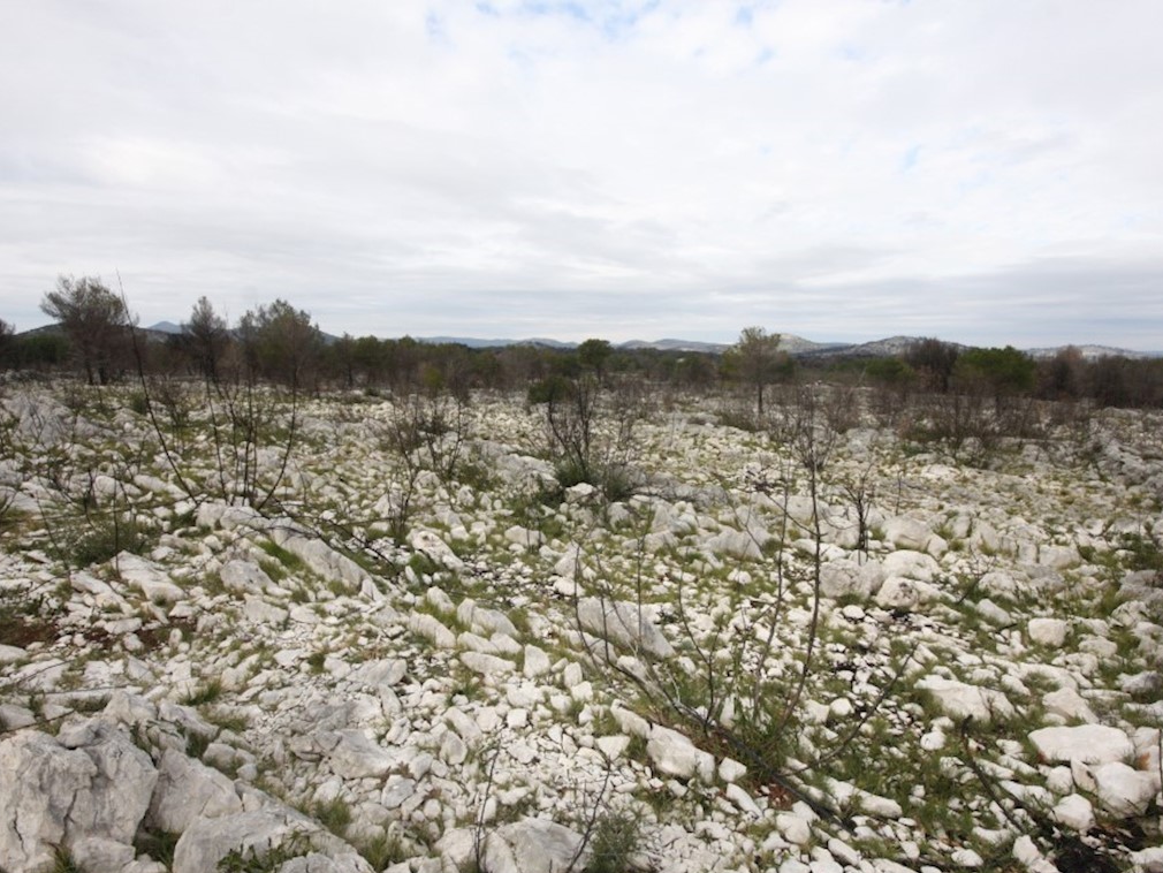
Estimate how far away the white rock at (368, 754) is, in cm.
275.6
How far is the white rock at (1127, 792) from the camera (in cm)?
281.6
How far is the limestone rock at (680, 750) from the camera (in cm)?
292.6
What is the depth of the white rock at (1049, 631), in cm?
446.1
